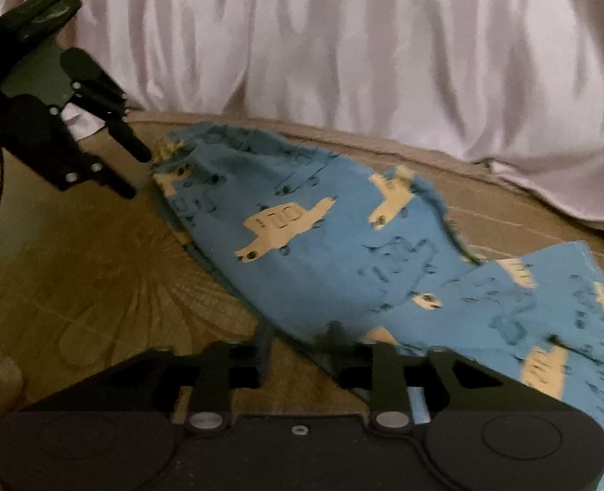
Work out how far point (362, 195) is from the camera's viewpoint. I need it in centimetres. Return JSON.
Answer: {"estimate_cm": 26.5}
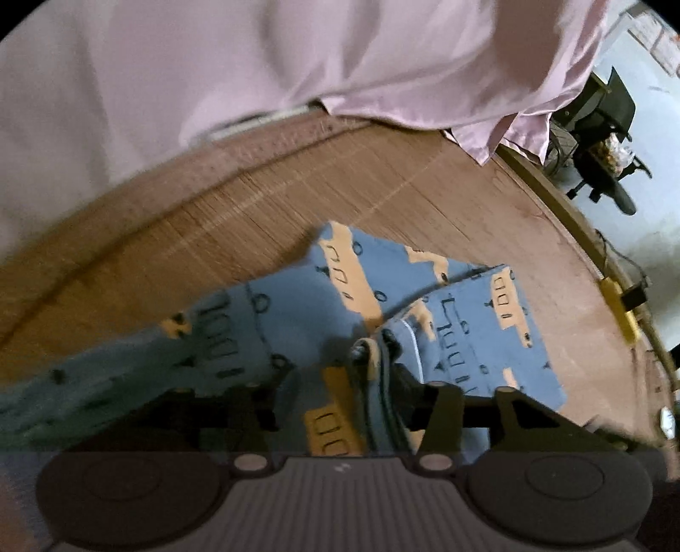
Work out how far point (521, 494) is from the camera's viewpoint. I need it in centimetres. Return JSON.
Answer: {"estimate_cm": 4.5}
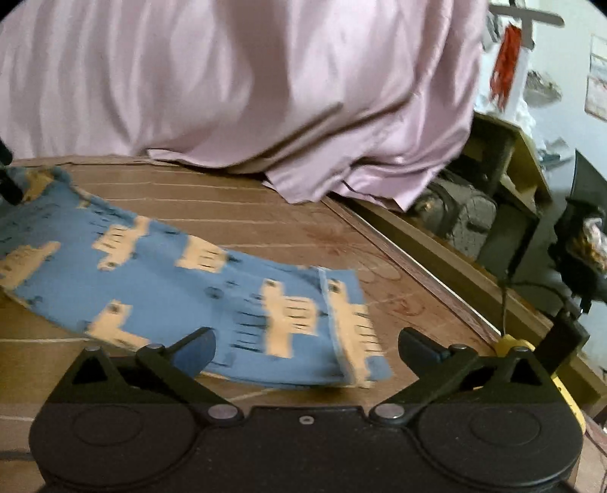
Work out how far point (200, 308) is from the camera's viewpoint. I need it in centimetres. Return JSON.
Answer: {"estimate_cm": 20.2}
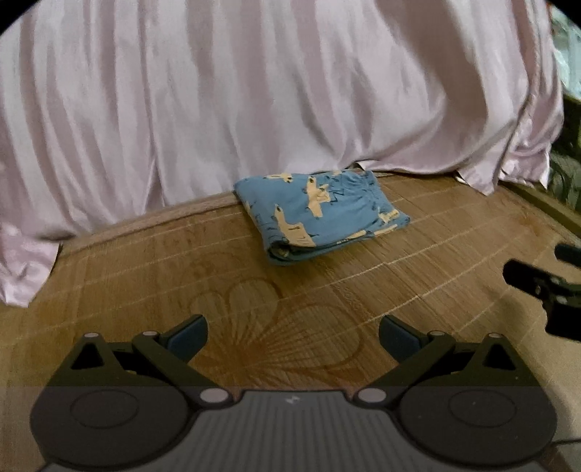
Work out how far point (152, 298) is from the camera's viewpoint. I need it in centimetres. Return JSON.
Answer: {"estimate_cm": 27.8}
